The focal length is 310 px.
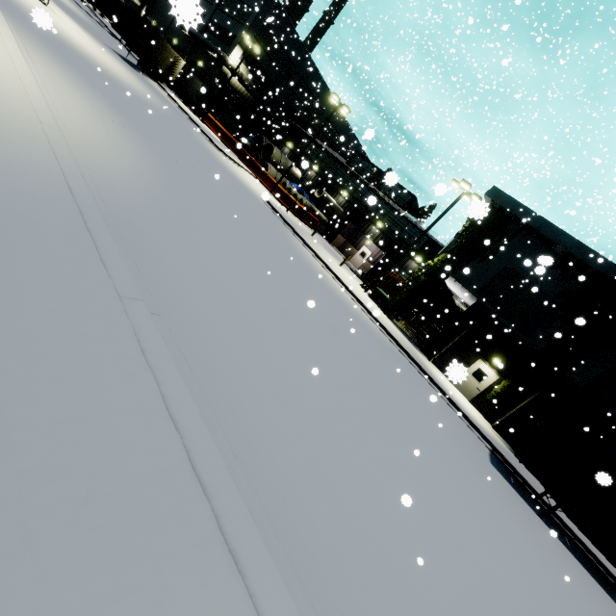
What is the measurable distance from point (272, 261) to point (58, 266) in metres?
8.67

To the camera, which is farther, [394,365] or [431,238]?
[431,238]

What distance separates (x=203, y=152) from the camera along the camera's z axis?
20375mm

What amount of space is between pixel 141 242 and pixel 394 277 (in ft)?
68.1

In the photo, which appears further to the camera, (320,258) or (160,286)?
(320,258)

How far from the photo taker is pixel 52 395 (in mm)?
2521

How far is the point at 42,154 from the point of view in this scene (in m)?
5.24

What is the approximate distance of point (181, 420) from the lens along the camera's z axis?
125 inches

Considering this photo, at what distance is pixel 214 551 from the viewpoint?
252 cm

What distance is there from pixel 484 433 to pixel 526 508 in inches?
151

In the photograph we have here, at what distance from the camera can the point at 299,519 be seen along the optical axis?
12.2 feet

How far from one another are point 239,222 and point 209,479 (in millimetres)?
11344

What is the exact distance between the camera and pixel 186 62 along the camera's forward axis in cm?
3925

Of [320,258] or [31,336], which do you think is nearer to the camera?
[31,336]

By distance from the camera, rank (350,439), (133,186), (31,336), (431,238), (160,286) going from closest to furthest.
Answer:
(31,336)
(160,286)
(350,439)
(133,186)
(431,238)

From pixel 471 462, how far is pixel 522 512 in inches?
93.7

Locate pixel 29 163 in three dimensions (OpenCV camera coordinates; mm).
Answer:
(-4311, -2241, 4766)

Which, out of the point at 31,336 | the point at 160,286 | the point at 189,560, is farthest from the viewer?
the point at 160,286

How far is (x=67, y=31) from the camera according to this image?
18.1 meters

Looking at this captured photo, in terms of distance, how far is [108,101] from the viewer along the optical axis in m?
12.4

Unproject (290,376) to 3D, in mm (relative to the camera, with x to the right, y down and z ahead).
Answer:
(-355, 1372, 6141)

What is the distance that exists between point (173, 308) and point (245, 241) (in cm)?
681

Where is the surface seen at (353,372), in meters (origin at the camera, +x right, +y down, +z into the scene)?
(1.35, 1.89, 9.09)
